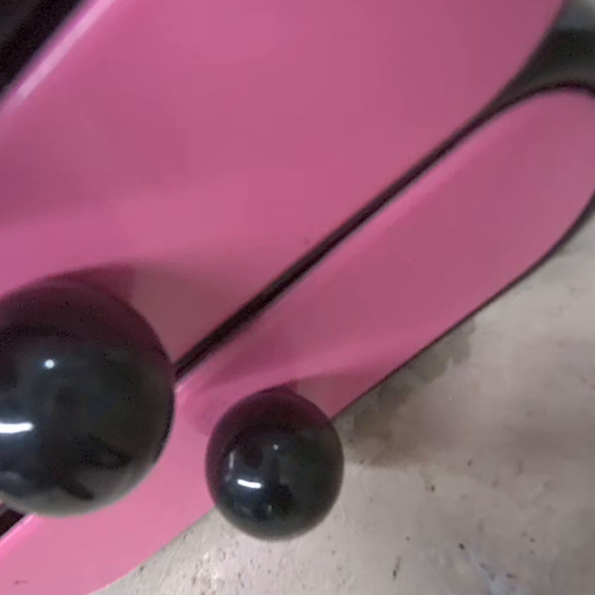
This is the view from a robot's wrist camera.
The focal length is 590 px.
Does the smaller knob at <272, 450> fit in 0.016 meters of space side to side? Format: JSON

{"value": false}

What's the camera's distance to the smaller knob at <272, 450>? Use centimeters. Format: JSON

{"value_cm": 12.0}

